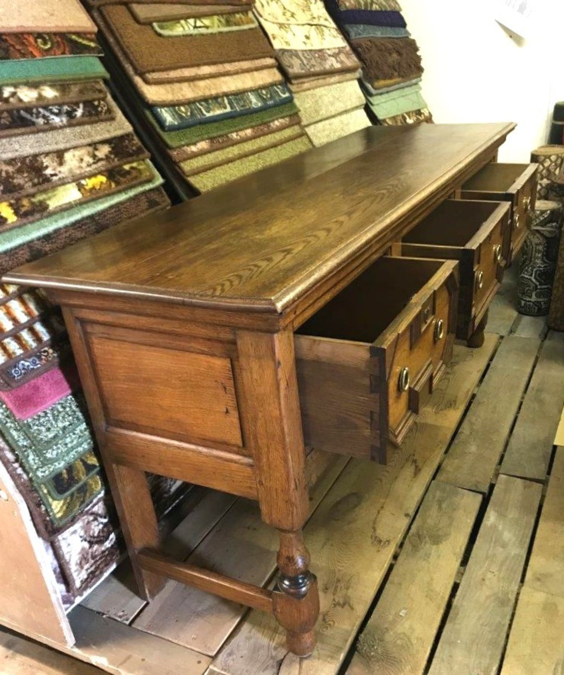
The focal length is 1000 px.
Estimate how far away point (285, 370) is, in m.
2.338
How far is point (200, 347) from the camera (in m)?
2.406
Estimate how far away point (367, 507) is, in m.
3.361
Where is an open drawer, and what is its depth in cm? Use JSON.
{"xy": [376, 355], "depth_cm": 231.8}
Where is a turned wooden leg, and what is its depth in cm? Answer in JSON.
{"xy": [280, 473], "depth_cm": 245.6}
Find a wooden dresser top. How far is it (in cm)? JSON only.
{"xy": [279, 225], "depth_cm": 266.5}
